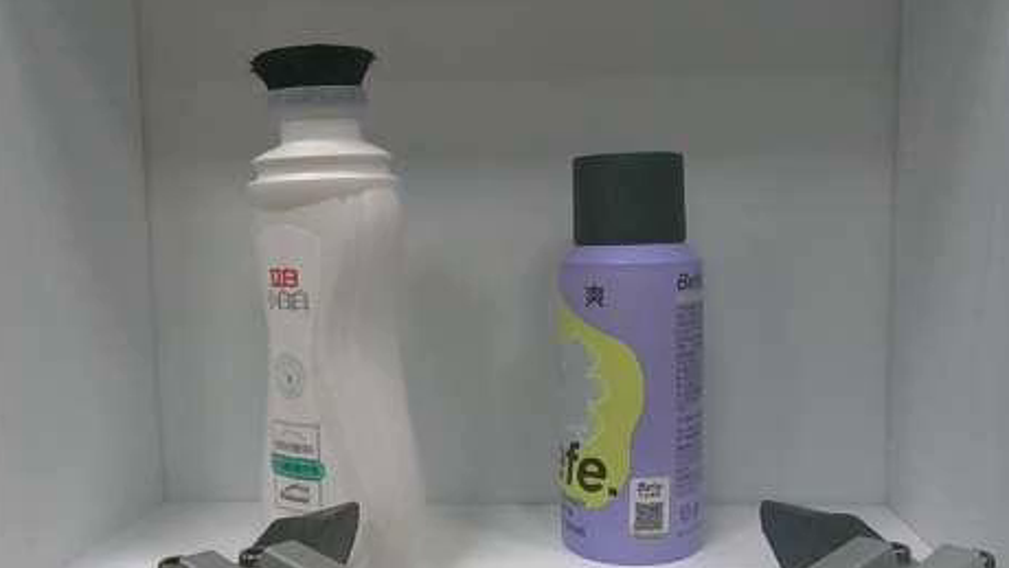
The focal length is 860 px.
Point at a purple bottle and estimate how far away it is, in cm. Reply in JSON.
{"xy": [632, 277], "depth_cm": 24.5}
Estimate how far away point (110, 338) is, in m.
0.282
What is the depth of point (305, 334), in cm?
23.3
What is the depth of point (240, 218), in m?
0.308
